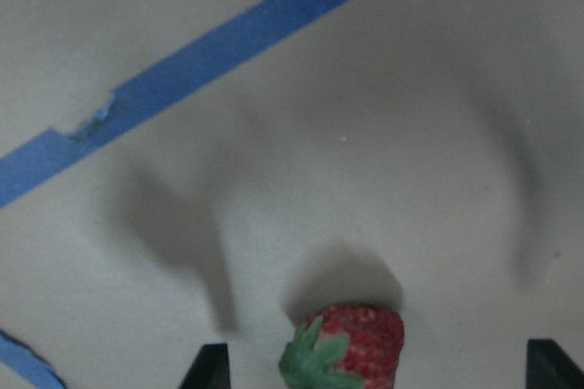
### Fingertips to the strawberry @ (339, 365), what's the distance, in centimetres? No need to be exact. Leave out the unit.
3

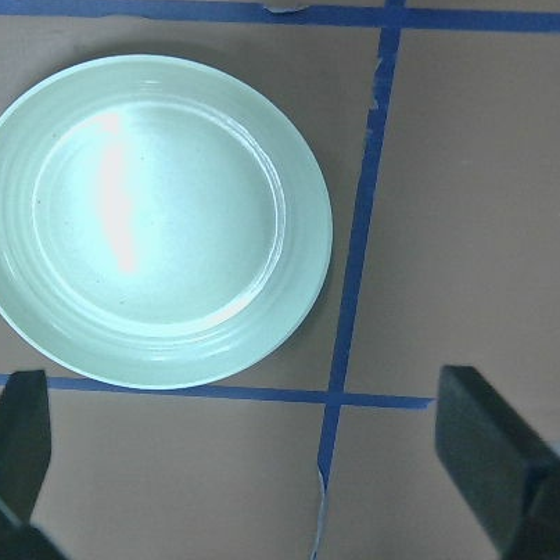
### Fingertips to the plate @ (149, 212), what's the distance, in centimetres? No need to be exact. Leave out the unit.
21

